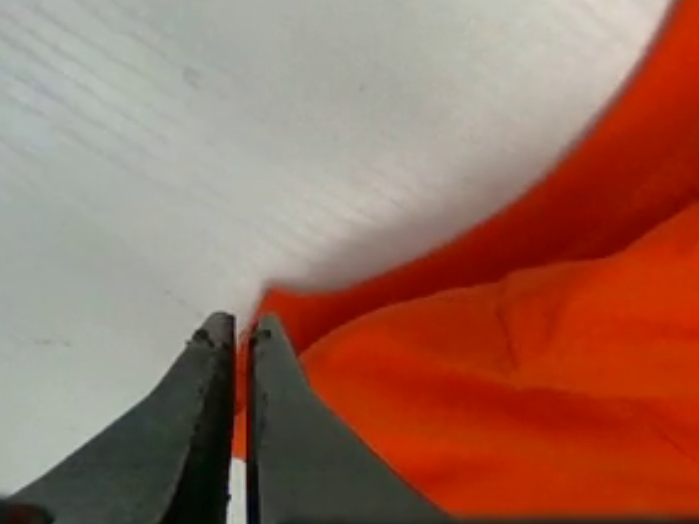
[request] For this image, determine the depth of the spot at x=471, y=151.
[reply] 21.1 centimetres
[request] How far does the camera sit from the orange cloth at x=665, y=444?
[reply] 22.5 centimetres
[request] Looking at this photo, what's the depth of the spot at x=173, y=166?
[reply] 20.9 centimetres
